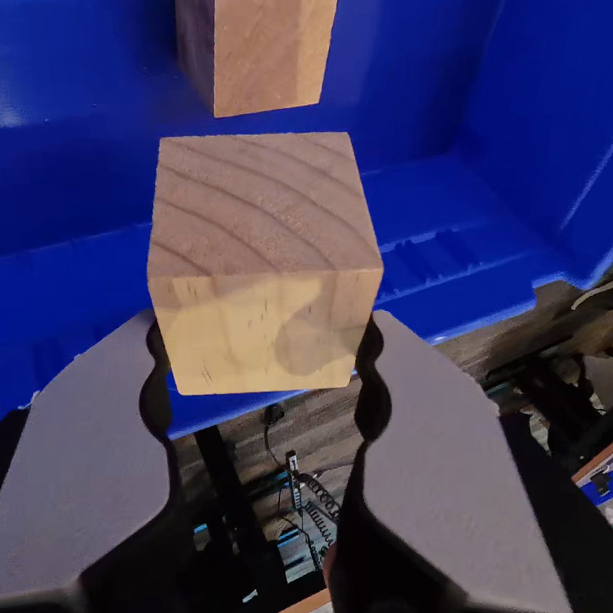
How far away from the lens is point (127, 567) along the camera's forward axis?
61 mm

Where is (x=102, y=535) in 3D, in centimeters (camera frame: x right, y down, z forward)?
(-2.9, 3.3, 6.2)

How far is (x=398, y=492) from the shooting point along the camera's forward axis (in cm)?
7.4

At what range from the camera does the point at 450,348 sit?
2.348m

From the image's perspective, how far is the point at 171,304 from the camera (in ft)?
0.343

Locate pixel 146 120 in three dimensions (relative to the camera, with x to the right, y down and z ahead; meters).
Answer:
(-0.063, -0.070, 0.190)

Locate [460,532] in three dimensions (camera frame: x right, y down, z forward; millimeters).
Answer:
(22, 33, 68)

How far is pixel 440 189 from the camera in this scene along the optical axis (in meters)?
0.264

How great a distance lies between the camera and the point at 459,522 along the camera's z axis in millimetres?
70

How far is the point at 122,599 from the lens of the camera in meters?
0.059

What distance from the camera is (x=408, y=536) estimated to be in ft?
0.219

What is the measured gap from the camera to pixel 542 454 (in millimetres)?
84
